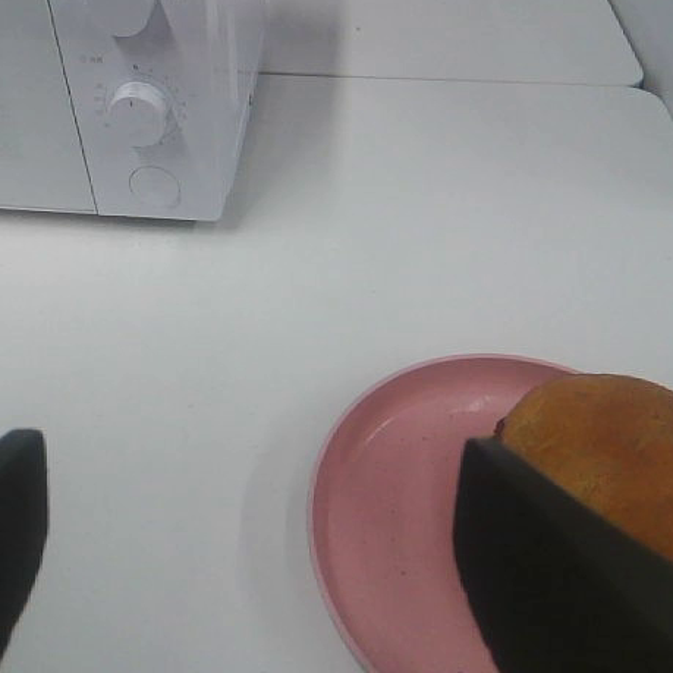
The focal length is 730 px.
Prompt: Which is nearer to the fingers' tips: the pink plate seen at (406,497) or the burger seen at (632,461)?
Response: burger

